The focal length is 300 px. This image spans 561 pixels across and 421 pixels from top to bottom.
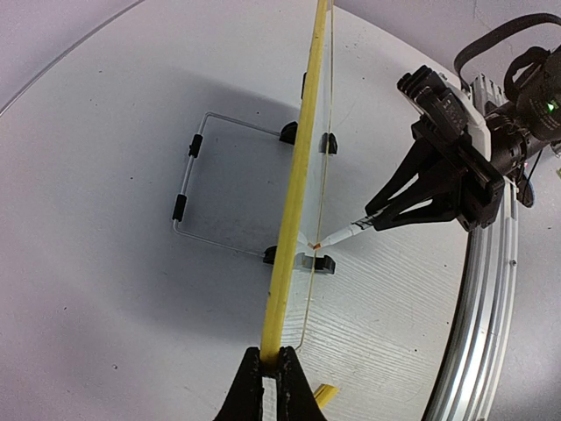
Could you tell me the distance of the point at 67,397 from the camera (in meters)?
0.206

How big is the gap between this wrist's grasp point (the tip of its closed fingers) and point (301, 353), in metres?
0.207

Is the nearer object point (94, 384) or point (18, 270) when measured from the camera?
point (94, 384)

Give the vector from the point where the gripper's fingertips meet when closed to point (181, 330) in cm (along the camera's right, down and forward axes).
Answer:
(-8.9, 6.9, 16.8)

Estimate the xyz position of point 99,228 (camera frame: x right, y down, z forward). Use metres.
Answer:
(-0.187, 0.025, 0.285)

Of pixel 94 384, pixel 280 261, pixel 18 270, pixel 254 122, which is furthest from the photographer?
pixel 254 122

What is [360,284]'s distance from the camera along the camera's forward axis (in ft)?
1.035

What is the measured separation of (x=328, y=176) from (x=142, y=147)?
231 mm

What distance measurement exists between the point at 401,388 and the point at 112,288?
330 millimetres

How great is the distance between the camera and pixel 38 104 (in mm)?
330

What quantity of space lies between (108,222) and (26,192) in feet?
0.422

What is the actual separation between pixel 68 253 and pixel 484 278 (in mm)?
525

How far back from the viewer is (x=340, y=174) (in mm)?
370

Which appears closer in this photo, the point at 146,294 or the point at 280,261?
the point at 280,261

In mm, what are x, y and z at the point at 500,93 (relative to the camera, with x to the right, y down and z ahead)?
(565, -277, 554)

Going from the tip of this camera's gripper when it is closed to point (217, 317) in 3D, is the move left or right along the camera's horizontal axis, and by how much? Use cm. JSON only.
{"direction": "left", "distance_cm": 5.4}

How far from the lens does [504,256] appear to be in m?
0.361

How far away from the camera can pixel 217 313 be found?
276 millimetres

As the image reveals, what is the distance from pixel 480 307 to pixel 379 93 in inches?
14.50

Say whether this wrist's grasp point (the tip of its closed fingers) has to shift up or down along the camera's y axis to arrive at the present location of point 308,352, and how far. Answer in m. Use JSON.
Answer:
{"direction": "down", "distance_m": 0.096}

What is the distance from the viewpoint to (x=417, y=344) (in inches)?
11.69

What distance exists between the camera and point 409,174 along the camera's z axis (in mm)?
232

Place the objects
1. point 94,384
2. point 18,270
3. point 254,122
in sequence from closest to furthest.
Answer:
point 94,384 → point 18,270 → point 254,122

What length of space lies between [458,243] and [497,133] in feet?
0.698

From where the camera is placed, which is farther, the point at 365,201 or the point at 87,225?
the point at 365,201

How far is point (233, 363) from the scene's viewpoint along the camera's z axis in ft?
0.847

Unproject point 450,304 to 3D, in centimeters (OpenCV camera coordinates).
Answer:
(23.0, 12.9, 32.6)
